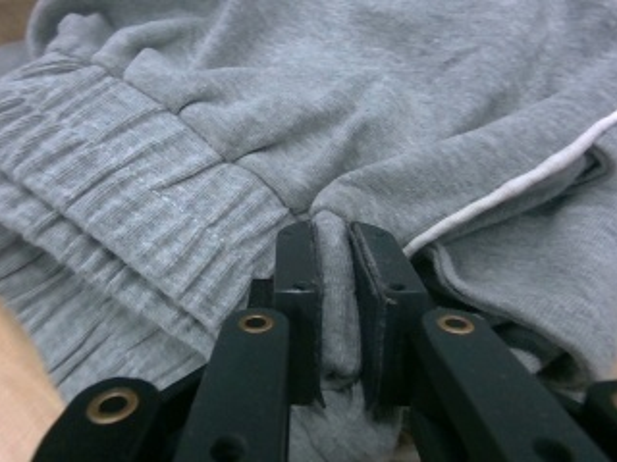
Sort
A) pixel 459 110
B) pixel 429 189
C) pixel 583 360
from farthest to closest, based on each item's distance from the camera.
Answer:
1. pixel 459 110
2. pixel 429 189
3. pixel 583 360

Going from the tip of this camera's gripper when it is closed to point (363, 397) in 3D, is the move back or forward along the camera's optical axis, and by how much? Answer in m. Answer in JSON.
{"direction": "back", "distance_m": 0.027}

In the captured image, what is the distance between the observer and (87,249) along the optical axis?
0.322ft

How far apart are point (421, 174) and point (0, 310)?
0.438ft

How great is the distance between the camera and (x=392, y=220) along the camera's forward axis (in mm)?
104

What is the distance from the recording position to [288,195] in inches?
4.32

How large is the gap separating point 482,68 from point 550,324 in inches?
3.45

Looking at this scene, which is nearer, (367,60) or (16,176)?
(16,176)

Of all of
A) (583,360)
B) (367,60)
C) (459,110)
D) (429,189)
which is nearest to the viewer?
(583,360)

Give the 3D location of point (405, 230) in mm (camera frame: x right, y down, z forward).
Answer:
(24, 0, 103)

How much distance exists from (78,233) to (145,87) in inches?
2.21

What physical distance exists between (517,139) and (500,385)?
0.076 m

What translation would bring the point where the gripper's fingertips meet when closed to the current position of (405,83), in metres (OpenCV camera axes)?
(0.026, -0.054, 0.024)

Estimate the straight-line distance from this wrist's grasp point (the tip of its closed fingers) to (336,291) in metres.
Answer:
0.022

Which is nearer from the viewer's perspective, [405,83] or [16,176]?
[16,176]

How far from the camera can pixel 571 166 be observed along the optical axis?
4.18 inches

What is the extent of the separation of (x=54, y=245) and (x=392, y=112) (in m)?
0.099

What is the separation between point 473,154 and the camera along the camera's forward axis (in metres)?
0.107

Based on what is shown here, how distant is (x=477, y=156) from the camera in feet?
0.351

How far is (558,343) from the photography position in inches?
3.32

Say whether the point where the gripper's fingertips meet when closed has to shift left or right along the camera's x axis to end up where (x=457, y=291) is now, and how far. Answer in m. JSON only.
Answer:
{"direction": "right", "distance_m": 0.028}

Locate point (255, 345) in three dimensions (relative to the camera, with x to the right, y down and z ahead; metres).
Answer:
(-0.008, 0.017, 0.061)

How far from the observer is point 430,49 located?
0.146 metres

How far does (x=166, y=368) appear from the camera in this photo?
0.096 meters

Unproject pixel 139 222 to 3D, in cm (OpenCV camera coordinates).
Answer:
(-4.0, -0.2, 9.8)

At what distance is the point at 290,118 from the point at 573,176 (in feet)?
0.249

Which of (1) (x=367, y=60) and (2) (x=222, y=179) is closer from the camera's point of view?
(2) (x=222, y=179)
